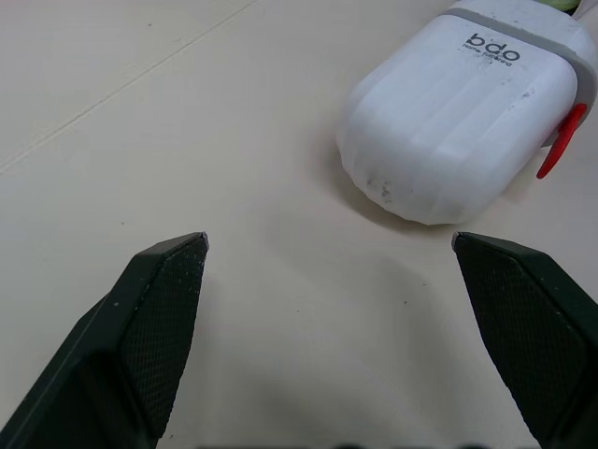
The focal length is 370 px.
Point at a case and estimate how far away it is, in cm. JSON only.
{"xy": [466, 104], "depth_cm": 11.2}
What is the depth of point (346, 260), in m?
0.119
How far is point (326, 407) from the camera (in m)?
0.094
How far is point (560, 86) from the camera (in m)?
0.120
